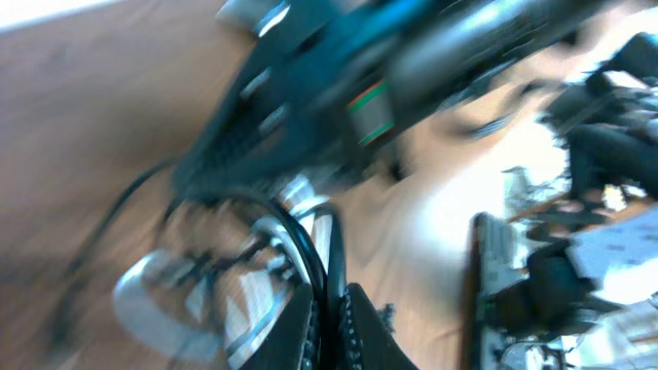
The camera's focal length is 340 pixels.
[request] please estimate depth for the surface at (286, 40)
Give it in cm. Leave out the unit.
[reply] 12.6
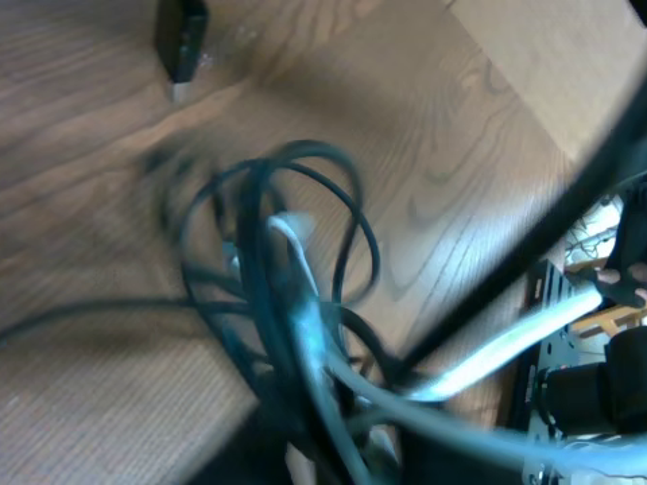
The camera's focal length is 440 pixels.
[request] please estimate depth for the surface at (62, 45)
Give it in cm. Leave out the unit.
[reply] 30.7
